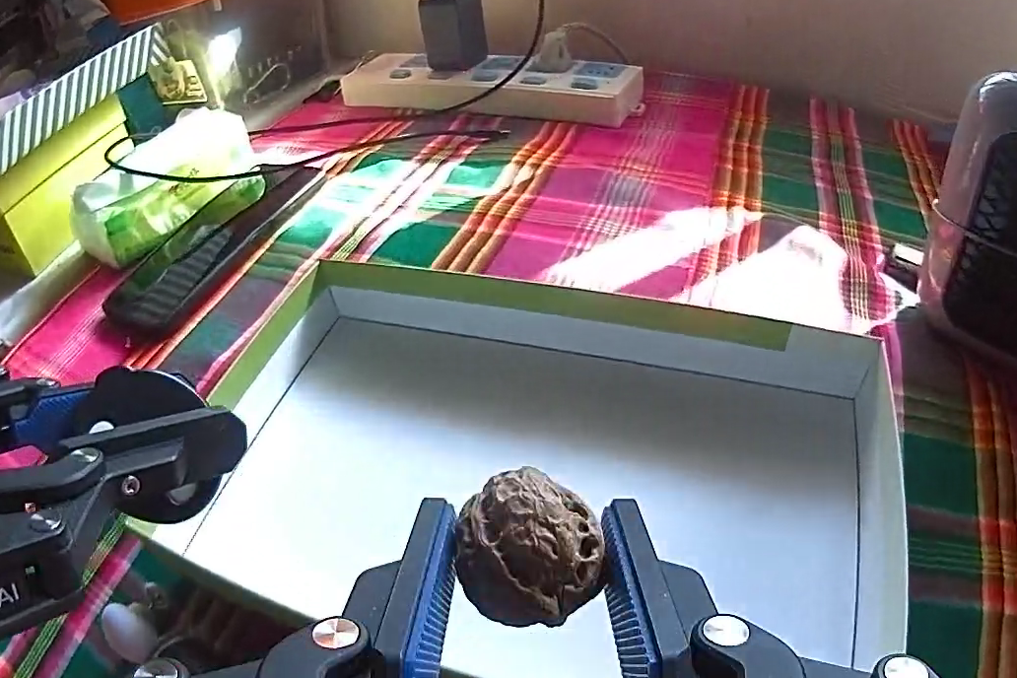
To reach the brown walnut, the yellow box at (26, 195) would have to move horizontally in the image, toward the right.
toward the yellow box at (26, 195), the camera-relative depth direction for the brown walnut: farther
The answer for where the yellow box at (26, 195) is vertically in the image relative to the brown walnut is up.
